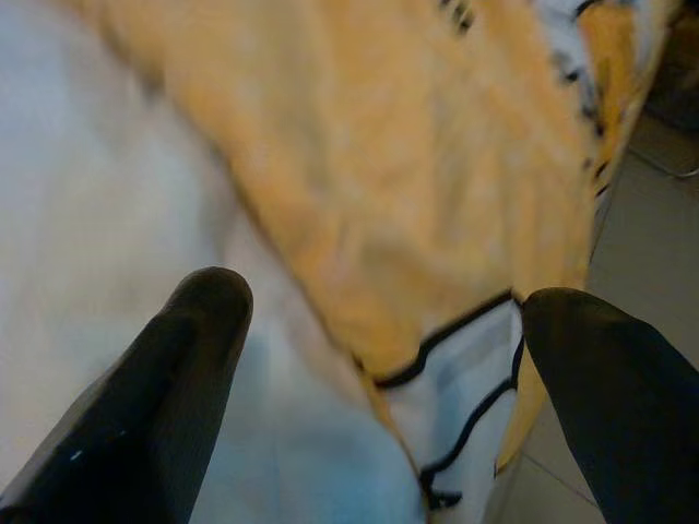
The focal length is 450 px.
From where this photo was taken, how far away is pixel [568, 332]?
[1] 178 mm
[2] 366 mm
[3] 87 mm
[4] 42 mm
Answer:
3
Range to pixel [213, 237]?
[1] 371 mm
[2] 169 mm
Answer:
2
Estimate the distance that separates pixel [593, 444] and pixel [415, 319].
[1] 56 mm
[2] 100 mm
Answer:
2
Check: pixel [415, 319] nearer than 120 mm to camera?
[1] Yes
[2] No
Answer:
2
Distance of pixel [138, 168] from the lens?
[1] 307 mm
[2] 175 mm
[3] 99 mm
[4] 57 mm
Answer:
2
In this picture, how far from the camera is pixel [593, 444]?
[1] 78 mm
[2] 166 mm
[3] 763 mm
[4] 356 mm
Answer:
1
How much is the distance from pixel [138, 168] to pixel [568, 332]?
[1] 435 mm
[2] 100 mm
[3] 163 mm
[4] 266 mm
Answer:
3
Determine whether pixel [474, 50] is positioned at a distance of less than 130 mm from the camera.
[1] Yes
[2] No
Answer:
2
